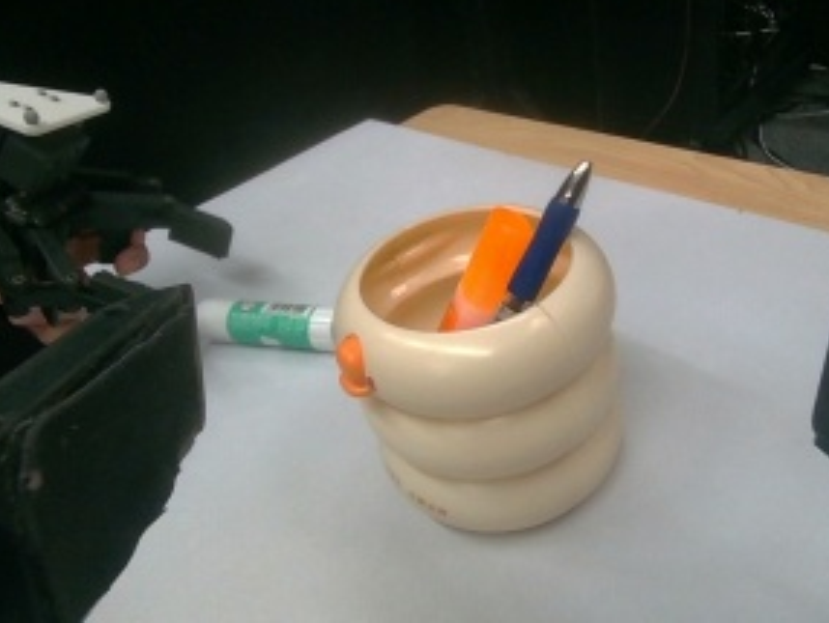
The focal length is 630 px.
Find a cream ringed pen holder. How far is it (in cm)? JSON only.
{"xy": [491, 407], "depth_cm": 20.0}
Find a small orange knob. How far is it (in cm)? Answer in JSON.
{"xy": [355, 383], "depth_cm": 21.2}
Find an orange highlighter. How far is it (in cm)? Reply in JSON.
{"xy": [505, 236], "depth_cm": 23.9}
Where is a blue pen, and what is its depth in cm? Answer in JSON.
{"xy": [557, 224], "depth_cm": 22.1}
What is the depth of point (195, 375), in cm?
8.4
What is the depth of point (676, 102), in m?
1.492
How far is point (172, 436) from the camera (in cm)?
7.9
